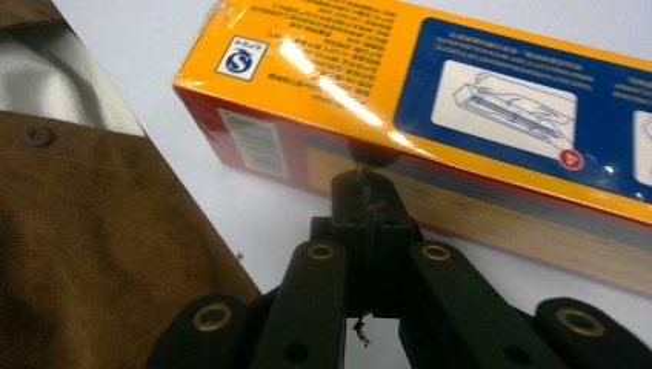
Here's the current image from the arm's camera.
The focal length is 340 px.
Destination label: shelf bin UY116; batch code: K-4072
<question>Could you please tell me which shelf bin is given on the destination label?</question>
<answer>The shelf bin given is UY116.</answer>
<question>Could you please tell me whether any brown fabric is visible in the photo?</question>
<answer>Yes, there is.</answer>
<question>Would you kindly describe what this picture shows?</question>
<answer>A black gripper is positioned in front of a shiny orange, blue and red box on a pale surface, with brown fabric on the left.</answer>
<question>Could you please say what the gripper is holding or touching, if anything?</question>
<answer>The gripper's jaws look closed with no object held between them, though their tip is close to the box and may be touching it.</answer>
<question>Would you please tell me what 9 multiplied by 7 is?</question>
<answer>9 multiplied by 7 is 63.</answer>
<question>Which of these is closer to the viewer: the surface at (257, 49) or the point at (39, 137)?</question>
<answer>surface at (257, 49)</answer>
